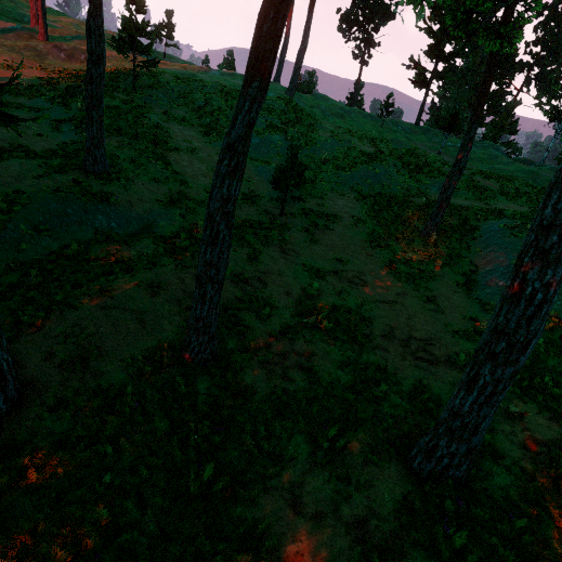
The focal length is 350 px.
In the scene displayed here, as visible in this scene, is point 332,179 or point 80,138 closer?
point 80,138

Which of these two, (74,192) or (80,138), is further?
(80,138)

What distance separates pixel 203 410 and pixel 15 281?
6.19 meters

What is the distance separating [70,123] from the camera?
18679mm

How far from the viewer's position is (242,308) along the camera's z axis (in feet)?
35.2

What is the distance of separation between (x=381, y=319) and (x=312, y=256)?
4.44 m

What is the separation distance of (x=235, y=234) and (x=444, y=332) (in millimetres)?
8828

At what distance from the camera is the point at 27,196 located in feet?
38.2

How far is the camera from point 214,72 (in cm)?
4116

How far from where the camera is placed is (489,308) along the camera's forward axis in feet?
41.1

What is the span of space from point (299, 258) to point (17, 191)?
32.0 ft

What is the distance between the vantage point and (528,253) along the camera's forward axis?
4.82 meters

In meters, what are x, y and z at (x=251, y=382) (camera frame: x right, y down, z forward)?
(-0.67, 2.43, 8.42)

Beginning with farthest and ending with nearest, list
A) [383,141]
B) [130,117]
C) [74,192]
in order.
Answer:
[383,141] > [130,117] > [74,192]

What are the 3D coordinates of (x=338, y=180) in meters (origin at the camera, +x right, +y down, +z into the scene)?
(4.10, -7.11, 24.02)

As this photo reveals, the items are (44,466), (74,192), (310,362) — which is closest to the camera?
(44,466)

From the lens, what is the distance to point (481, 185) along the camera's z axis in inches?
1086

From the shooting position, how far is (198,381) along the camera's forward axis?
8144 millimetres

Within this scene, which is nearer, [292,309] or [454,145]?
[292,309]

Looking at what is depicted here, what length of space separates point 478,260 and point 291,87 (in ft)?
96.3

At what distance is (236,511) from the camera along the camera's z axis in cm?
594

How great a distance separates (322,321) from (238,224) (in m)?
6.91

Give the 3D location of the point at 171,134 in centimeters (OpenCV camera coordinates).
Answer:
(-709, -961, 2313)
